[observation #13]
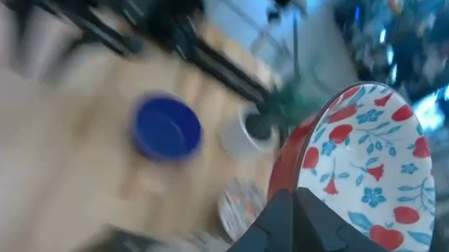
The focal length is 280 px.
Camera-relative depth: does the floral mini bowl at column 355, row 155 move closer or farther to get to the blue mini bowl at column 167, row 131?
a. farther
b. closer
a

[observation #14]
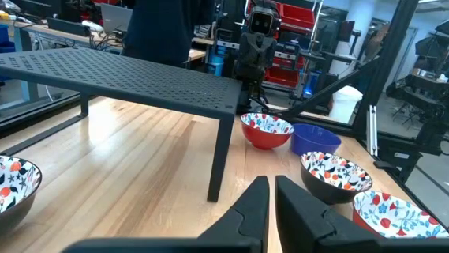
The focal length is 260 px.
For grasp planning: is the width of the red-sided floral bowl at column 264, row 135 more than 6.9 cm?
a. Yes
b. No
a

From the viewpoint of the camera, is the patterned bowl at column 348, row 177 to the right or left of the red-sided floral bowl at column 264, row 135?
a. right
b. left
a

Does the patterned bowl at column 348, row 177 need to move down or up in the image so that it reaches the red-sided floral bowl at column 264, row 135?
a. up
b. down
a

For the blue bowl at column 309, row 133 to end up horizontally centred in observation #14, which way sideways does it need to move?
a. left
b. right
a

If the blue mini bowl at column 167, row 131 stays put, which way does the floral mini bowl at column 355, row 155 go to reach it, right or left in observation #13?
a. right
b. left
b

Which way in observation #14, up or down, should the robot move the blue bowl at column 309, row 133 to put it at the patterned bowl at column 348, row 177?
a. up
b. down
b

